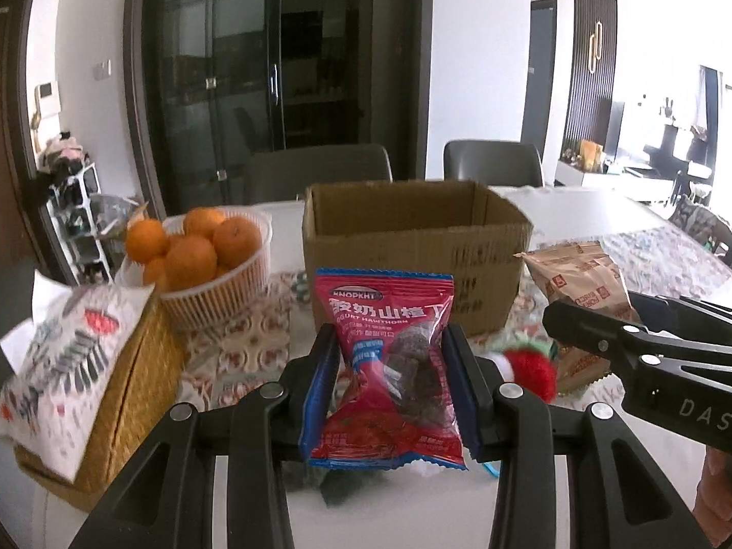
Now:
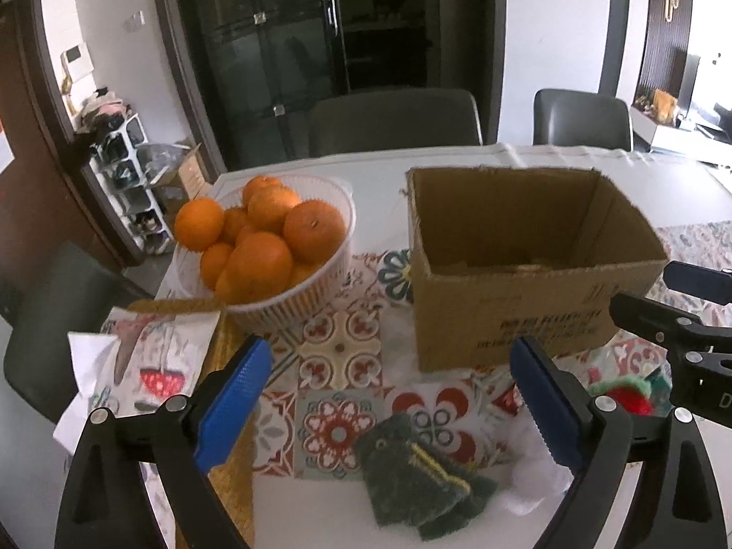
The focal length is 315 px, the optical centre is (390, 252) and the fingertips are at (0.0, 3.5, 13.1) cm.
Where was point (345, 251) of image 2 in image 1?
[262, 263]
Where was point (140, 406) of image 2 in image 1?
[81, 332]
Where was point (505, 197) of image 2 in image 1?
[390, 201]
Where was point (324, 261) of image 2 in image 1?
[243, 261]
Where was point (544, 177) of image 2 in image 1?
[425, 187]
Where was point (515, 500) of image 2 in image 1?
[419, 460]
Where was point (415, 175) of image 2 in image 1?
[314, 191]
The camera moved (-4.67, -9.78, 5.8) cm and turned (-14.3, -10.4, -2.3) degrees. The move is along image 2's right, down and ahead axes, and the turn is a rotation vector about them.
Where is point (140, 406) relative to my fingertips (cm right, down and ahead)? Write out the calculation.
Match in image 1: (81, 332)
Lens distortion: too large to triangulate
Depth by eye ≈ 15.0 cm
Right of the camera ≈ -17.7 cm
Down from the camera ≈ 10.9 cm
From the fingertips = (right, down, depth) - fingertips = (-17.7, 10.9, 15.0) - (0.0, 3.5, 13.1) = (-17.7, 7.4, 1.9) cm
Is that point where the fingertips would close? no
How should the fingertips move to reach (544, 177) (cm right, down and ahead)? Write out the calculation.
Match in image 1: (425, 187)
Lens distortion: too large to triangulate
Depth by eye ≈ 30.5 cm
Right of the camera ≈ 16.8 cm
Down from the camera ≈ -8.1 cm
From the fingertips = (right, down, depth) - fingertips = (16.8, -8.1, 30.5) - (0.0, 3.5, 13.1) = (16.8, -11.6, 17.4) cm
Is that point where the fingertips would close? no
